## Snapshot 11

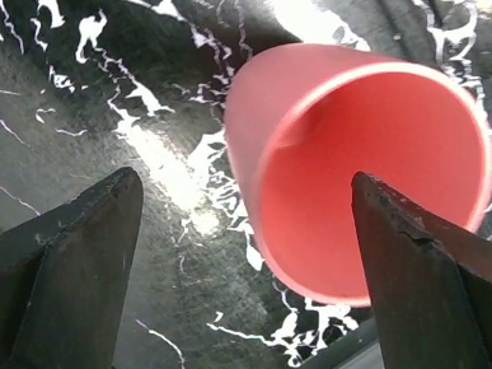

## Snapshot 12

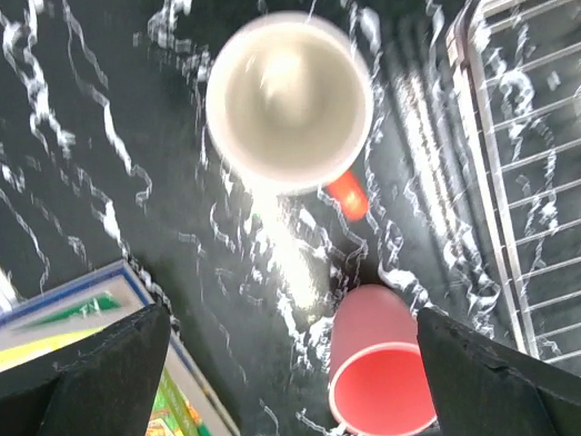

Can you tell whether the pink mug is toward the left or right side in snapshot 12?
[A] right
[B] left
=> A
